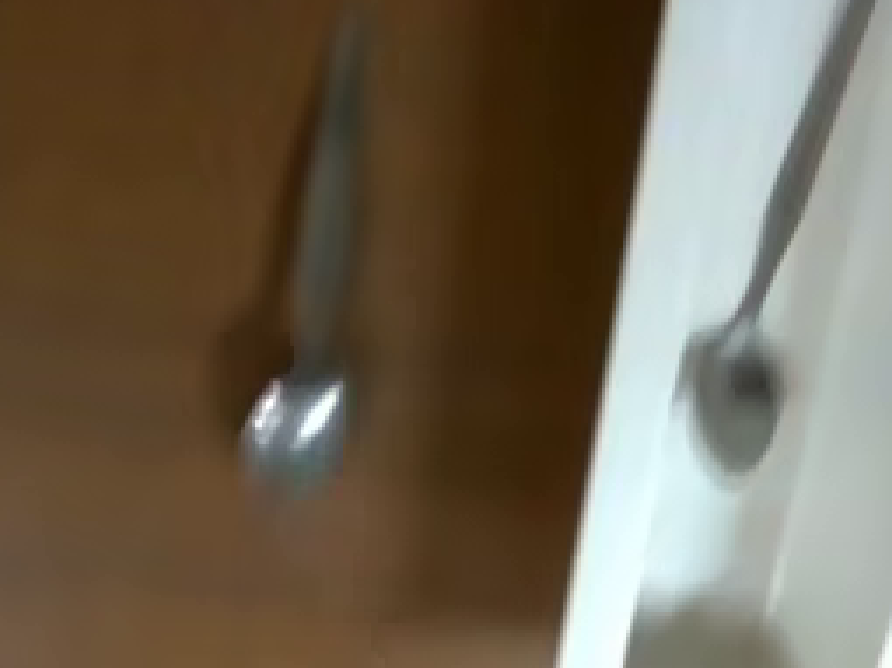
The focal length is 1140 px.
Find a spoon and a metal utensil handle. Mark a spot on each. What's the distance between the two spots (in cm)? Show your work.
Spoon: at (736, 365), depth ≈ 32.7 cm
Metal utensil handle: at (334, 169), depth ≈ 30.3 cm
Difference across the image ≈ 12.5 cm
Depth difference = 32.7 - 30.3 = 2.4 cm
Distance = √(difference across the image² + depth difference²) = √(12.5² + 2.4²) = 12.7 cm
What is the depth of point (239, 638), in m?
0.343
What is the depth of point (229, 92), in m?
0.295
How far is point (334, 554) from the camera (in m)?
0.337
